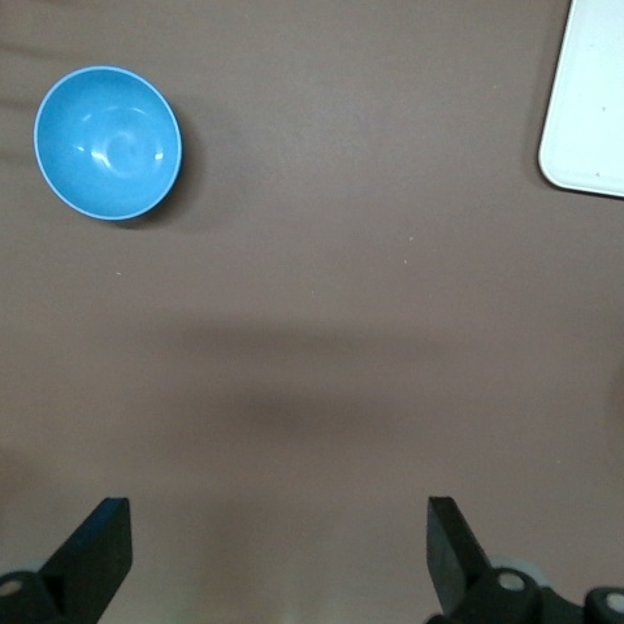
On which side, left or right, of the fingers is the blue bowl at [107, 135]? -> left
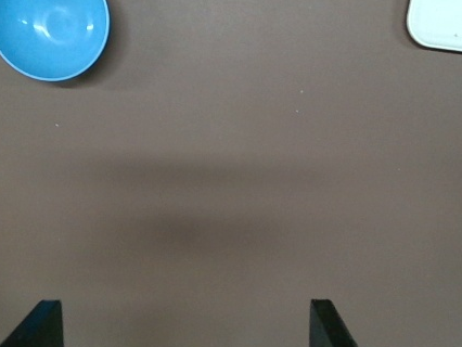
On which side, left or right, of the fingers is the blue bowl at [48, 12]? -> left
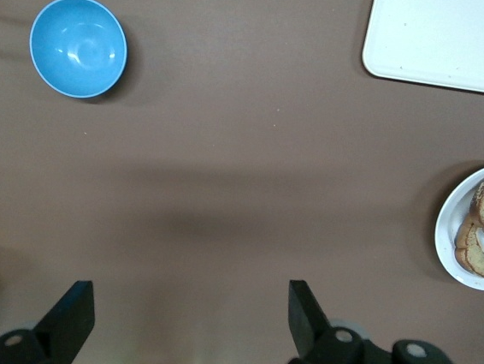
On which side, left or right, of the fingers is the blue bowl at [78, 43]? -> left
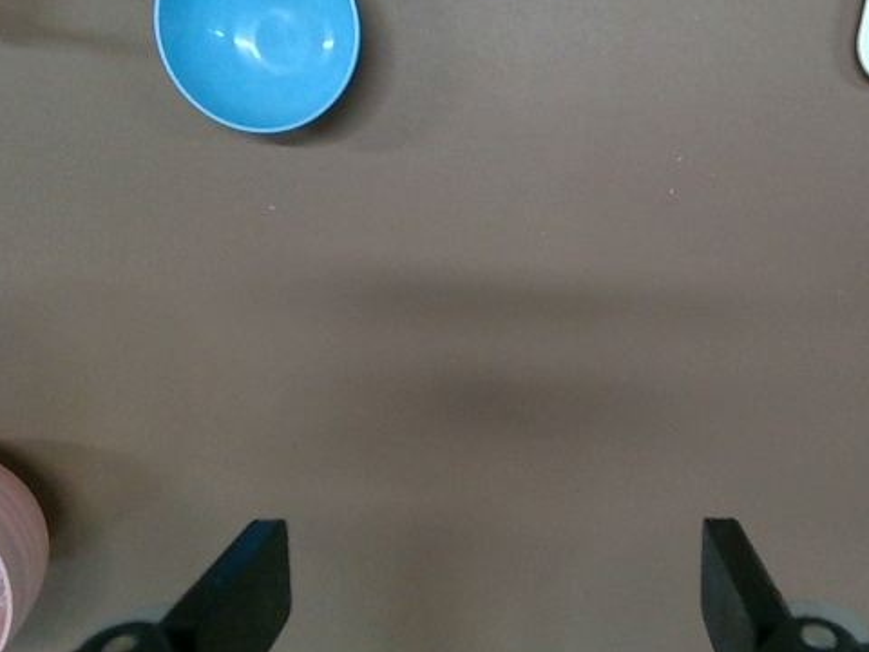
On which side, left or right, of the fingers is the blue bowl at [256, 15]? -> left
